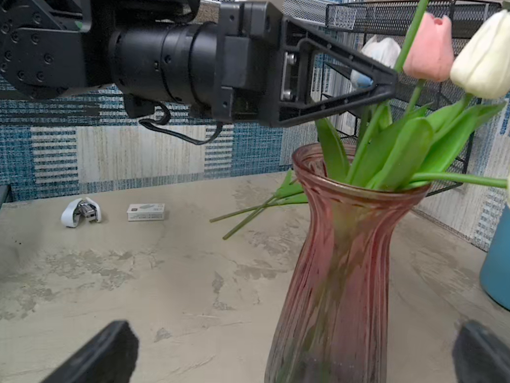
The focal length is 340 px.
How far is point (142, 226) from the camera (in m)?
0.541
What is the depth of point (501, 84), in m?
0.185
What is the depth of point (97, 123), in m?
0.672
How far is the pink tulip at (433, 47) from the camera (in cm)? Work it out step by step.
Actual span ≈ 4.3 cm
Opposite edges: (424, 78), (443, 17)
Apparent span = √((443 − 424)² + (78 − 17)²) = 64 px
Distance = focal length × actual span ÷ apparent span = 340 × 4.3 ÷ 64 = 22.8 cm
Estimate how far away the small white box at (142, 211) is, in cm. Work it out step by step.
Actual span ≈ 5.9 cm
Opposite edges: (127, 212), (164, 211)
Apparent span = √((164 − 127)² + (212 − 211)²) = 37 px
Distance = focal length × actual span ÷ apparent span = 340 × 5.9 ÷ 37 = 54.2 cm
